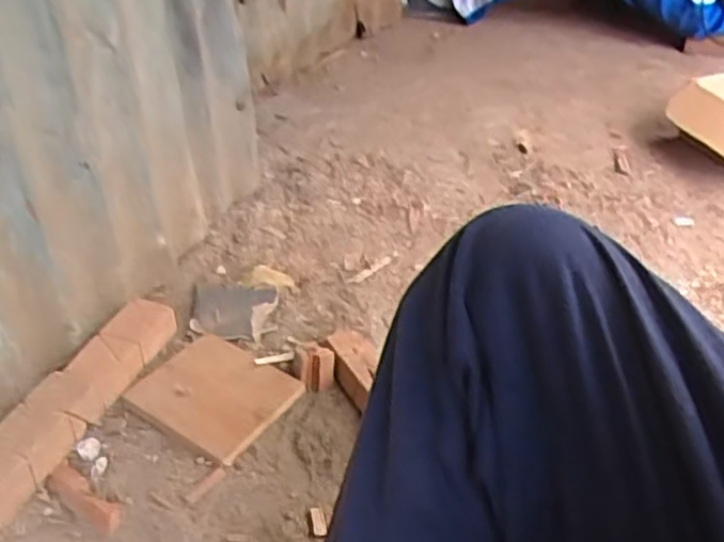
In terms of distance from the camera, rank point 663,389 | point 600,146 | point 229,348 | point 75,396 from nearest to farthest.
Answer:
point 663,389, point 75,396, point 229,348, point 600,146

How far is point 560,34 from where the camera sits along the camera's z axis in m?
1.65

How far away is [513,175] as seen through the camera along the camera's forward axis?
3.951ft

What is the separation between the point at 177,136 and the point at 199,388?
32.2cm

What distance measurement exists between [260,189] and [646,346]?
0.82m

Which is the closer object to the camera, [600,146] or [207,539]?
[207,539]

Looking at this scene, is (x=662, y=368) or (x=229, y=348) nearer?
(x=662, y=368)

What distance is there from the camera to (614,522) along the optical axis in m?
0.35

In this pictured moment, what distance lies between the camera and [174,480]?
69.8 cm

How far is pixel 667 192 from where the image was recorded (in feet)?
3.81

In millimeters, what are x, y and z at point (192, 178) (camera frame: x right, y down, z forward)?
(-216, -118, 977)

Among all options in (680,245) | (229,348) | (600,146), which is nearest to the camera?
(229,348)

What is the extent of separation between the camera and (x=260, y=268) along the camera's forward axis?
37.49 inches

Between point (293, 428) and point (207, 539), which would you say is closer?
point (207, 539)

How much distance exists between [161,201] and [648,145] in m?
0.87

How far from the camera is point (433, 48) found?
63.42 inches

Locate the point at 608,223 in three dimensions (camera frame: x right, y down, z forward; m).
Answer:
(0.368, -0.071, 1.147)

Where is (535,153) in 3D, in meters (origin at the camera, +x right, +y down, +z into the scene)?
(0.287, -0.195, 1.270)

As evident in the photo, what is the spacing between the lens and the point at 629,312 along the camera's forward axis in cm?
36.6

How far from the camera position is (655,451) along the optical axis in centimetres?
34.4

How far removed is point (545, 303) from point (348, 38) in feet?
4.56

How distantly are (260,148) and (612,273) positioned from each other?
1.01m

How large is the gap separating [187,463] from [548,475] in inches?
17.50
